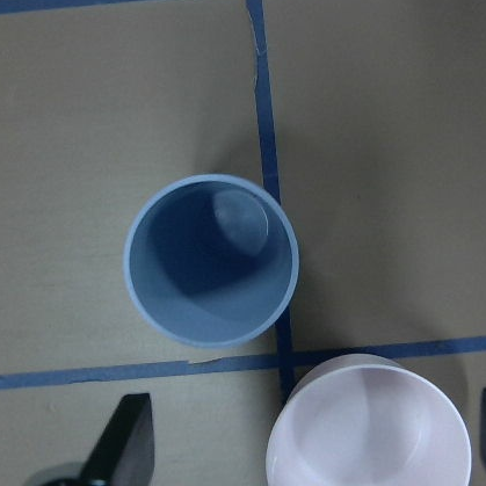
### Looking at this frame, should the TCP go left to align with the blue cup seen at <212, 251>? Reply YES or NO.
YES.

